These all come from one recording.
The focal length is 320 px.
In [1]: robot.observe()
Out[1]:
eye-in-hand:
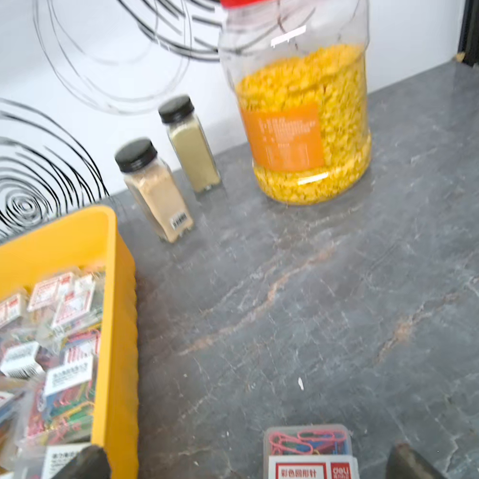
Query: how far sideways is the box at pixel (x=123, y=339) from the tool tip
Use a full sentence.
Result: Taken left-right from the claw, the box at pixel (x=123, y=339) is located 4.0 inches to the left.
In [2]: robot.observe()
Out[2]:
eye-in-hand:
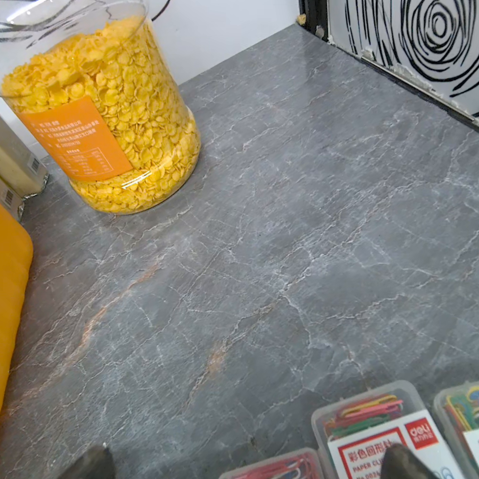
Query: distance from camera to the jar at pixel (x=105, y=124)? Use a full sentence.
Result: The depth of the jar at pixel (x=105, y=124) is 9.5 inches.
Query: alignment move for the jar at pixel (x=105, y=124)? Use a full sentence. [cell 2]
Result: The sideways and vertical offset from the gripper's axis to the jar at pixel (x=105, y=124) is 4.3 inches to the left and 3.0 inches up.
